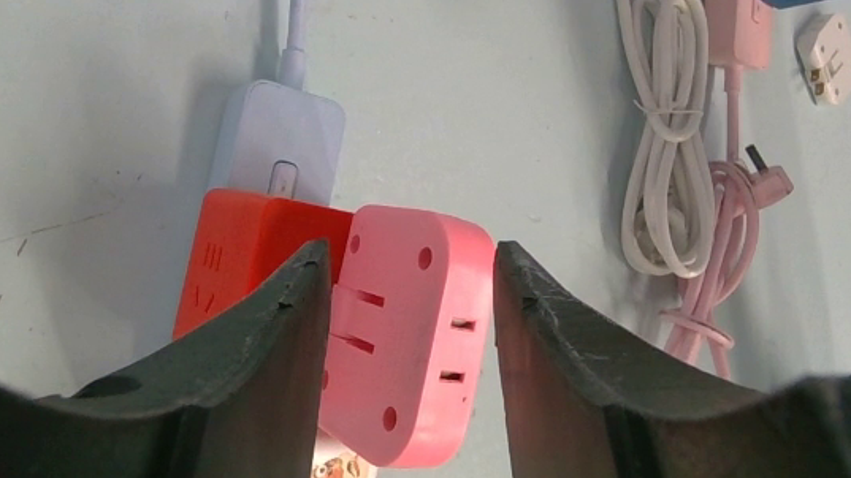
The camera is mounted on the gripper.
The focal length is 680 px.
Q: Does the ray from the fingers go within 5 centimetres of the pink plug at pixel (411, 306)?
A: Yes.
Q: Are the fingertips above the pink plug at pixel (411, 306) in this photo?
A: Yes.
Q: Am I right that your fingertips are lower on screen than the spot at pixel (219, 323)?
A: No.
